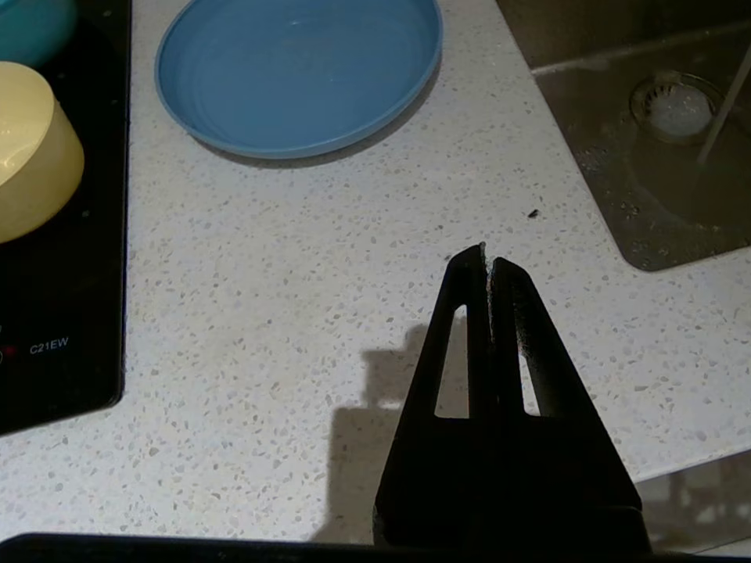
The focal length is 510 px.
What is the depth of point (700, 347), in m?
0.269
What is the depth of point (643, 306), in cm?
28.0
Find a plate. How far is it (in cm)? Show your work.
Position in the image: (300, 71)
Opposite edges: (155, 80), (432, 80)
Span in the image = 432 - 155 = 277 px
Physical span: about 18.7 cm
Depth = focal length * physical span / span in the image = 510 * 18.7 / 277 = 34.4 cm
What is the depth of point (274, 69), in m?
0.374
